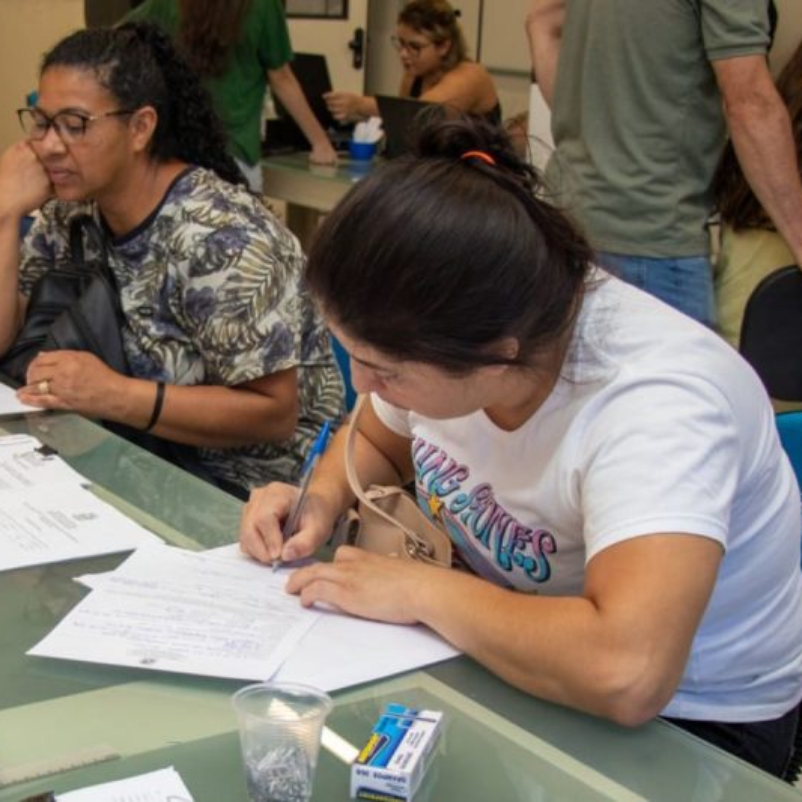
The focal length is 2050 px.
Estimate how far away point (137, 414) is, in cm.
216.3
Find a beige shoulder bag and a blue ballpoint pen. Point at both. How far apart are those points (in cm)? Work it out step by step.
Beige shoulder bag: at (393, 516), depth: about 177.8 cm
Blue ballpoint pen: at (304, 485), depth: about 178.8 cm
Offset across the image: about 8.2 cm
Depth offset = 178.8 - 177.8 = 1.0 cm
Distance = sqrt(offset across the image^2 + depth offset^2) = sqrt(8.2^2 + 1.0^2) = 8.3 cm
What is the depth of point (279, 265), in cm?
220.9
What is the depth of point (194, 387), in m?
2.200
